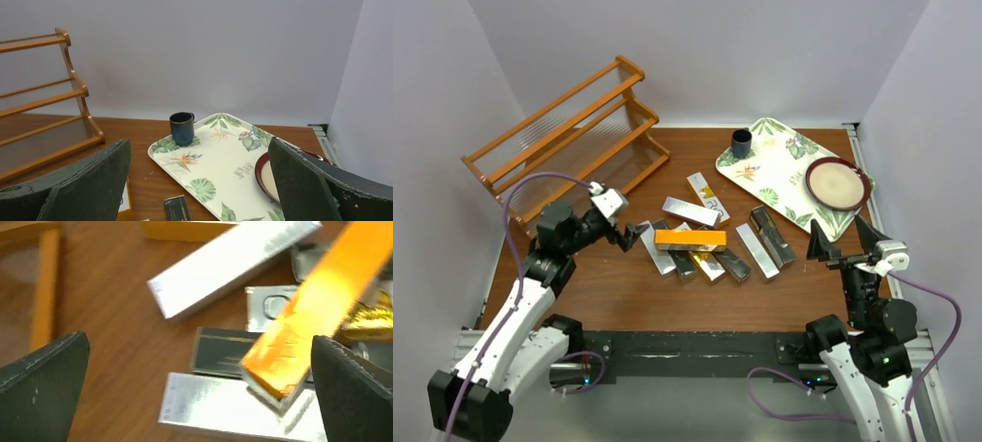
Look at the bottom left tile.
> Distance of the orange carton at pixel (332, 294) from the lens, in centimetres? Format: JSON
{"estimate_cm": 28.6}
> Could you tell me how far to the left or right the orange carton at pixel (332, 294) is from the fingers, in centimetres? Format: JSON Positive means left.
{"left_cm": -9.2}
